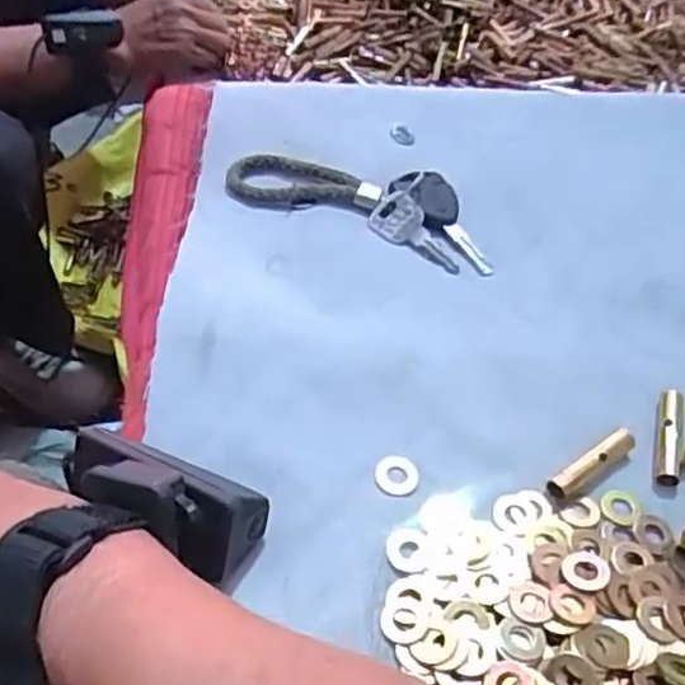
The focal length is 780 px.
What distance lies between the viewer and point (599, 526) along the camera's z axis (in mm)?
297

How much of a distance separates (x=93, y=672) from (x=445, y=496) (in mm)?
152

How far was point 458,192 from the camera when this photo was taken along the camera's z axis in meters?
0.422

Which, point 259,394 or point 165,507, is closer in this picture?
point 165,507

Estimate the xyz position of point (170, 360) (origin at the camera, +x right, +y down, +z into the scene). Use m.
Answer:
(-0.071, 0.008, 0.324)

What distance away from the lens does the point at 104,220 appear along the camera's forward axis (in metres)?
1.172

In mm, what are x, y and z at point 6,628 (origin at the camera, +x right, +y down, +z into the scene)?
(-92, 79, 209)

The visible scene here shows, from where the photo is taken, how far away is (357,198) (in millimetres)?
399

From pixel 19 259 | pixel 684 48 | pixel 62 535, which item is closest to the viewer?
pixel 62 535

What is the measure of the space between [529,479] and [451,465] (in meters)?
0.031

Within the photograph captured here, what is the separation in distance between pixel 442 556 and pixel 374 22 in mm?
734

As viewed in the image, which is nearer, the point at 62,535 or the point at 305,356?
the point at 62,535

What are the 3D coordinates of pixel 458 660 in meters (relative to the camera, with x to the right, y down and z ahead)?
(0.039, 0.108, 0.256)

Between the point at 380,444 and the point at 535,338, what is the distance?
9.4cm

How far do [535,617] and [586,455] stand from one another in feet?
0.247

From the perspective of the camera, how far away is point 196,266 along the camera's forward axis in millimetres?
364

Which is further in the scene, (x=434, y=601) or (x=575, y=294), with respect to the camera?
(x=575, y=294)

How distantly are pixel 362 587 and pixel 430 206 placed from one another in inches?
8.06

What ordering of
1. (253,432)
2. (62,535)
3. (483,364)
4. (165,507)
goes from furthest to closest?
(483,364) → (253,432) → (165,507) → (62,535)

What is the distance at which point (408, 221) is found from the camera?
397mm

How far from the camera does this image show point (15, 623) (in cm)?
20.8

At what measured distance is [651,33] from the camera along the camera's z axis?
0.889 metres

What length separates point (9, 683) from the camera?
0.680 ft
